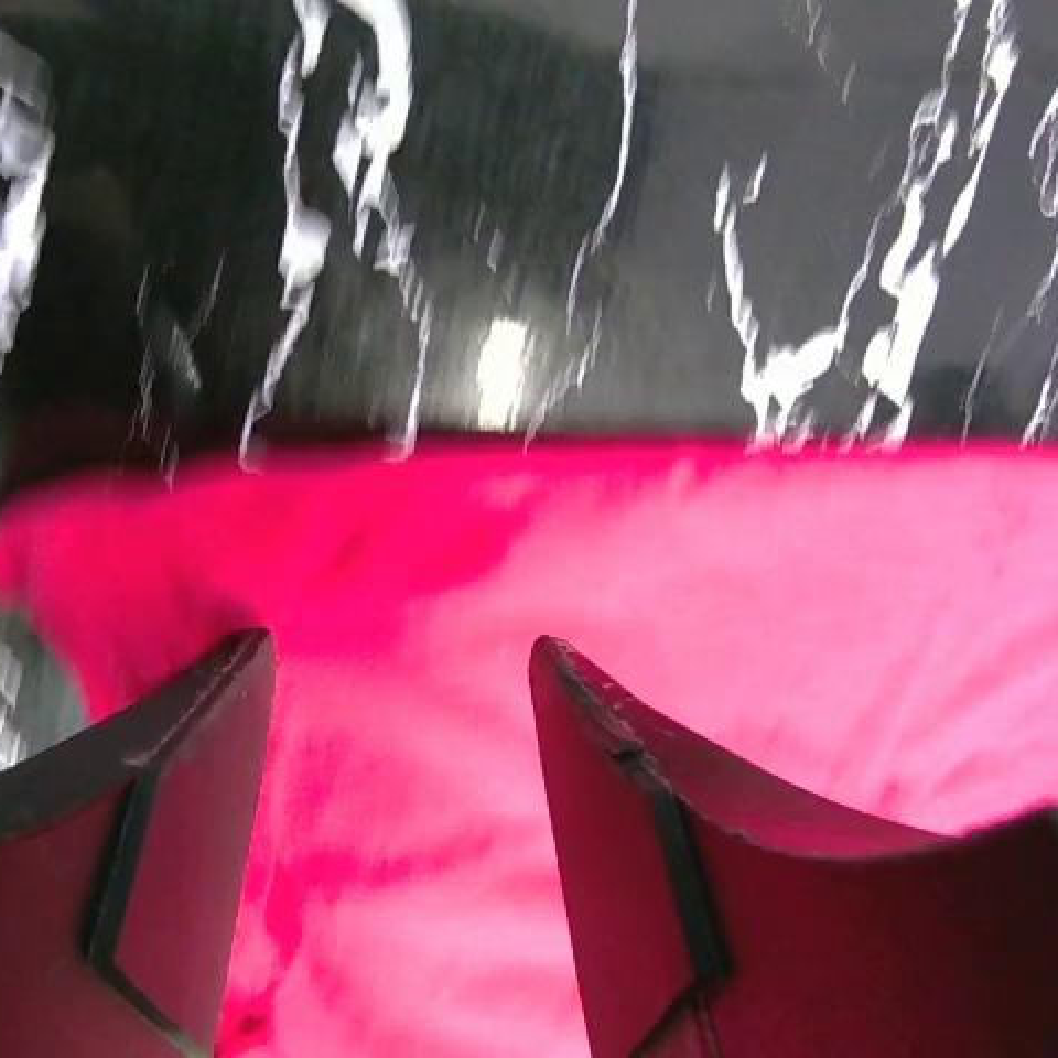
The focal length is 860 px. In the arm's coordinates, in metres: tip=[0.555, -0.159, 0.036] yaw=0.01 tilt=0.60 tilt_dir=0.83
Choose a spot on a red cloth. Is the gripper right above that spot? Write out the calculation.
Red cloth: pixel (884, 627)
Going straight down, the gripper lands at: (366, 608)
Offset right in the picture ≈ 0.149 m
Offset up in the picture ≈ -0.037 m
Picture right, in the arm's axes = (cos(yaw), sin(yaw)) = (cos(0.01), sin(0.01)) = (1.000, 0.010)
Picture up, in the arm's axes = (-sin(yaw), cos(yaw)) = (-0.010, 1.000)
Move = offset right × picture right + offset up × picture up = 0.149 × (1.000, 0.010) + (-0.037) × (-0.010, 1.000) = (0.149, -0.036) m
Goal = tip + move = (0.555, -0.159) + (0.149, -0.036) = (0.704, -0.195) m
Length of the move = √(0.149² + (-0.036)²) = 0.153 m
Lined up (within 0.02 m)? 0.153 ≥ 0.02, so no
